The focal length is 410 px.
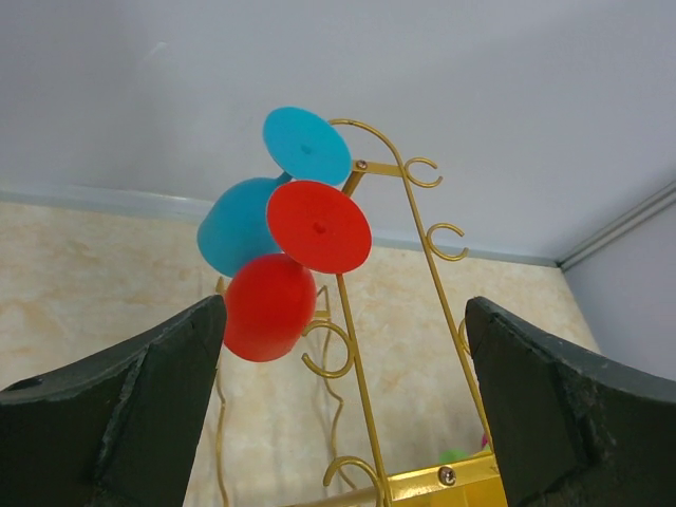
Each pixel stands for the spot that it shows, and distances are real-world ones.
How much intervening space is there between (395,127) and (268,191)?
0.982ft

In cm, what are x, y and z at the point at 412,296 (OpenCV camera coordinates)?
(12.4, 7.5, 73.9)

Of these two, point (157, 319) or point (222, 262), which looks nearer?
point (222, 262)

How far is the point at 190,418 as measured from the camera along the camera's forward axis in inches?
4.59

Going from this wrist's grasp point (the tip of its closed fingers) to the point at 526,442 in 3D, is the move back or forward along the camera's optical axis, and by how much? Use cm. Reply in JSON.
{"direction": "back", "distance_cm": 5.0}

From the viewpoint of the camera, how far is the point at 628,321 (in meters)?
0.88

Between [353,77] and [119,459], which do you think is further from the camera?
[353,77]

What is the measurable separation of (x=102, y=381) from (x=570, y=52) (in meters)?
0.64

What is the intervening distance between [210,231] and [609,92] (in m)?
0.60

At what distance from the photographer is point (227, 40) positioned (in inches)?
17.58

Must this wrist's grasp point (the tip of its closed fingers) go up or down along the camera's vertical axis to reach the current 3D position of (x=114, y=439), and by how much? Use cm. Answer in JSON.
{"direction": "down", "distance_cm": 1.7}

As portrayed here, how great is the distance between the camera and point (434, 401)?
63.7 centimetres

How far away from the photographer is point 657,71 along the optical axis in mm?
578

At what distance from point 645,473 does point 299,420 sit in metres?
0.52

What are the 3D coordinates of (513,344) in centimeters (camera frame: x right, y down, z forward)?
(4.4, 2.3, 10.6)

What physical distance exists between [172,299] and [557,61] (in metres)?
0.60

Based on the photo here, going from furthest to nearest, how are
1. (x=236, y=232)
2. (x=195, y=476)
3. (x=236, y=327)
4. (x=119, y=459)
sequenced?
(x=195, y=476) > (x=236, y=232) > (x=236, y=327) > (x=119, y=459)

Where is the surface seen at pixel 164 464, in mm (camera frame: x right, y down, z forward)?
(-44, 51, 100)

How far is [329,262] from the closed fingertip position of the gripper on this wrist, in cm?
11.6

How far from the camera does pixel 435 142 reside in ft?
2.05

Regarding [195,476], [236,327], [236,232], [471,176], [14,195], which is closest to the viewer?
[236,327]

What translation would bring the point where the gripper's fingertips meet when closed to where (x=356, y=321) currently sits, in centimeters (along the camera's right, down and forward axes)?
(2.0, 8.8, 50.9)

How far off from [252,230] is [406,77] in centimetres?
30.4

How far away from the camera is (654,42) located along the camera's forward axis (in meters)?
0.54

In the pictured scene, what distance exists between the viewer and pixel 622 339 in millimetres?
886

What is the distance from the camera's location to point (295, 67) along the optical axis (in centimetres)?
48.6
